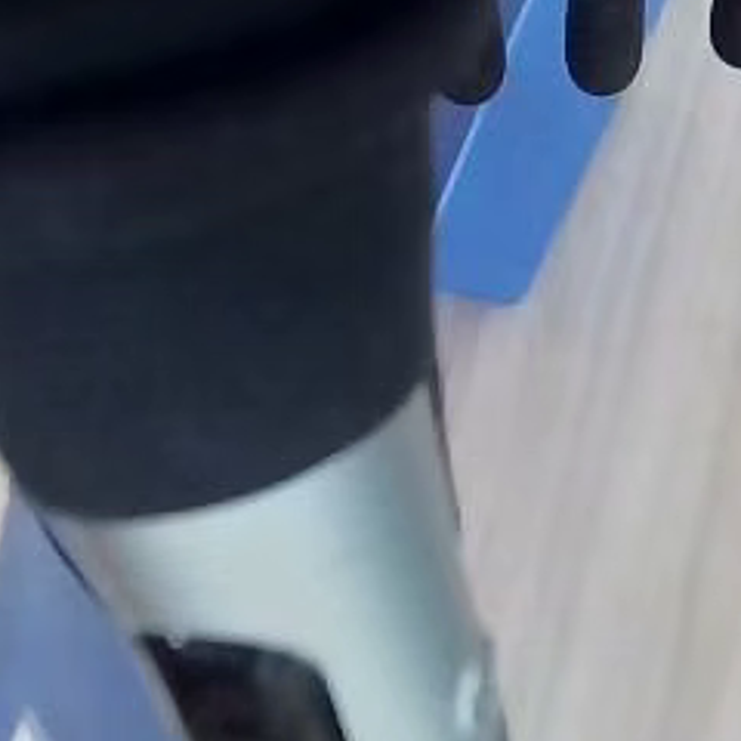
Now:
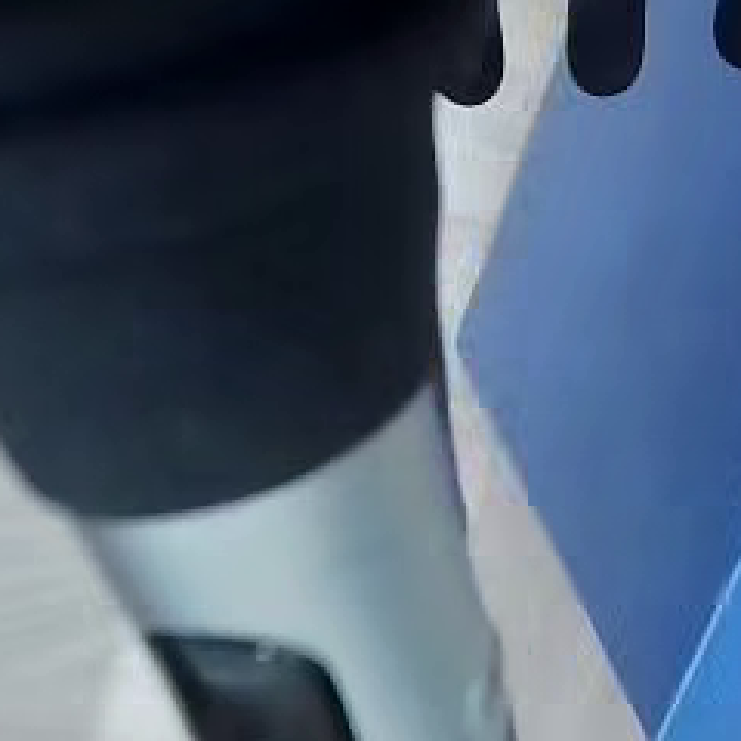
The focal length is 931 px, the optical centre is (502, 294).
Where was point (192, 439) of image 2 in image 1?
on the gripper
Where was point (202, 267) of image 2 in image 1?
on the gripper
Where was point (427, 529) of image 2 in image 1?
on the gripper
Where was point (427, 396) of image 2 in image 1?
on the gripper
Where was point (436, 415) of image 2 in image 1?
on the gripper
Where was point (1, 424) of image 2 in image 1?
on the gripper
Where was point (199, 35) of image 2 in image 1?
on the gripper
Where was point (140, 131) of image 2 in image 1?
on the gripper
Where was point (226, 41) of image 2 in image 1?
on the gripper
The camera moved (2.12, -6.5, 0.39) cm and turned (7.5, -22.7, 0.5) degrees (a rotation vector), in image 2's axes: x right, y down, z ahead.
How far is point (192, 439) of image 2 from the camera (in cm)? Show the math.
Same point in image 1: it moves with the camera, so can't triangulate
Depth by eye ≈ 5.2 cm
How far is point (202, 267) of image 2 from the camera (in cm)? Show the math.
Same point in image 1: it moves with the camera, so can't triangulate
Depth by eye ≈ 4.7 cm
